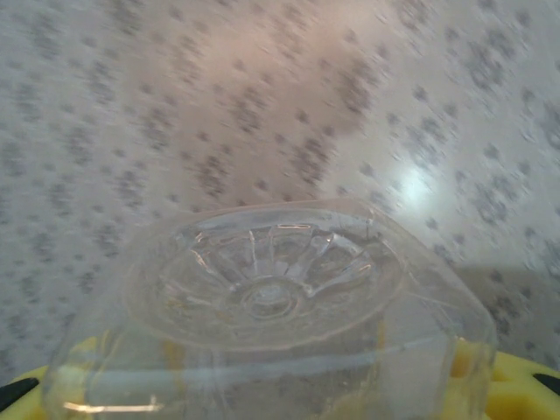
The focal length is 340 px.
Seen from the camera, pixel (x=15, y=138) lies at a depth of 45.4 centimetres.
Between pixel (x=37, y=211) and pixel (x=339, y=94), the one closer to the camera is pixel (x=339, y=94).
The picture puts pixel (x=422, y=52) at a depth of 31.4 centimetres.
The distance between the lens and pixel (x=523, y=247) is 33.7 centimetres.
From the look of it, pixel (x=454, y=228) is 34.9 centimetres from the camera.
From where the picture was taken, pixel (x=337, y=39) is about 32.9 centimetres away.
